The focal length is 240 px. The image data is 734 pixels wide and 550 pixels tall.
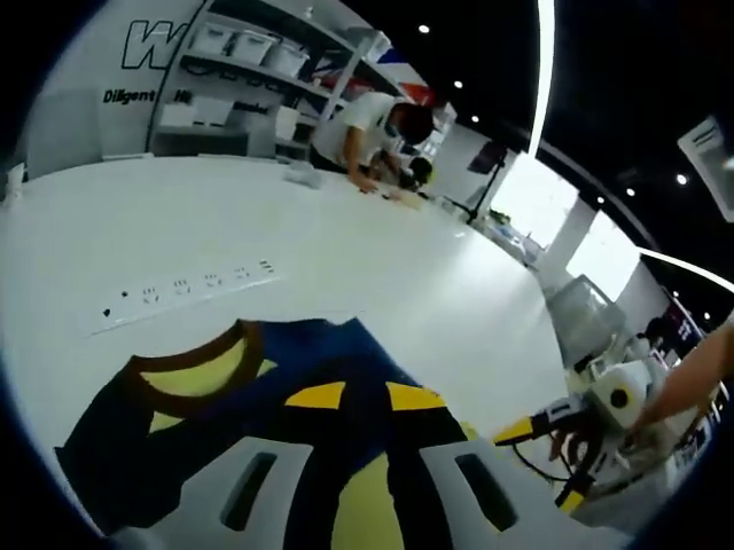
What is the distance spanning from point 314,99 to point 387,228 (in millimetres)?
2532

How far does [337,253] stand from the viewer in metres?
0.442

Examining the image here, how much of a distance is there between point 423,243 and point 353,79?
280.8cm

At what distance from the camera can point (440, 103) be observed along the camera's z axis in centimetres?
377.0

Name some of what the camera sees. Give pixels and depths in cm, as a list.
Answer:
- collar (189,366): 15.1 cm
- power strip (184,292): 20.9 cm

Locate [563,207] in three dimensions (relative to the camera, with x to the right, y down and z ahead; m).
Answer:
(4.251, -1.475, 3.991)

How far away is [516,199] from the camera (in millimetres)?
4549

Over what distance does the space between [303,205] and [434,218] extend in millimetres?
825

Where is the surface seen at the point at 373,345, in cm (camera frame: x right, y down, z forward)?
(0.2, 7.8, 26.0)

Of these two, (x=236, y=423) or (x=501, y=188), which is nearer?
(x=236, y=423)

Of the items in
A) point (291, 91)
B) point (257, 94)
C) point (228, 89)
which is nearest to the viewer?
point (228, 89)

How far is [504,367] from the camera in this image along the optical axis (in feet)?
1.199

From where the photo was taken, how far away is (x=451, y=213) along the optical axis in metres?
1.720

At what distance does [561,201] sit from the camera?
3.989 metres

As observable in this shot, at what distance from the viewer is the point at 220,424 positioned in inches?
5.08

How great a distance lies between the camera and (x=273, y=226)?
42.0cm

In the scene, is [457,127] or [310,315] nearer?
[310,315]

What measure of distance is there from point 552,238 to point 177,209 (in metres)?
5.922
